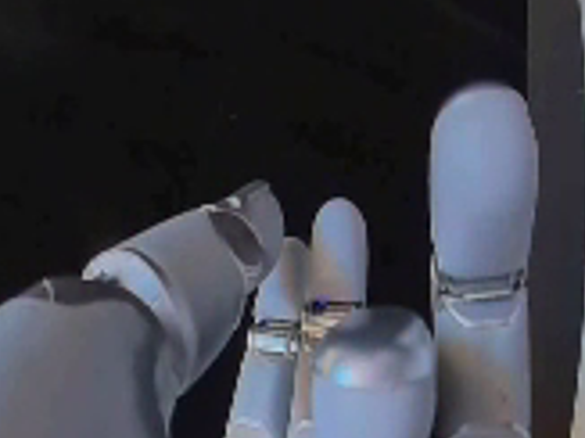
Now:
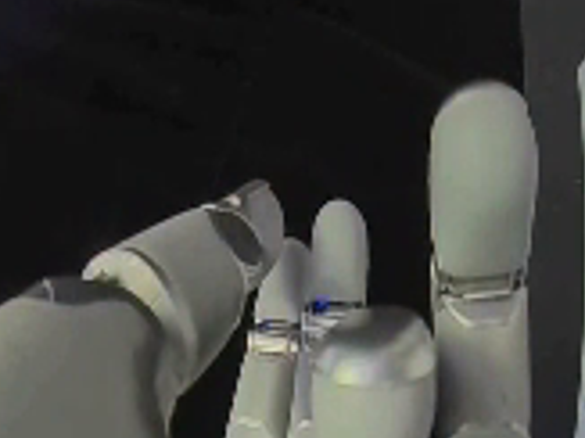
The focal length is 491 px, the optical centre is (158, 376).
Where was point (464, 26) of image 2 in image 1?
out of view
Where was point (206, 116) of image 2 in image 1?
[212, 52]
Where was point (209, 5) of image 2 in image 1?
out of view
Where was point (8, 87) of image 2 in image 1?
[13, 35]
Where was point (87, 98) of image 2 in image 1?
[93, 41]
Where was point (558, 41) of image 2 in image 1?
out of view
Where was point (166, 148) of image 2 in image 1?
[174, 85]
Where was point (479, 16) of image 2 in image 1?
out of view
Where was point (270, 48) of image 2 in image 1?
out of view
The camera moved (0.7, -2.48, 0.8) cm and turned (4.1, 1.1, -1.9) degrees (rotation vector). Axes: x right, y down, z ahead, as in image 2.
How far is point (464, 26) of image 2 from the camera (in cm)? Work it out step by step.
Match in image 1: out of view, so can't triangulate
Depth ≈ 64.2 cm
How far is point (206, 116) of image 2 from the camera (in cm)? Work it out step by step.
Match in image 1: (212, 52)
Lens distortion: too large to triangulate
Depth ≈ 65.8 cm
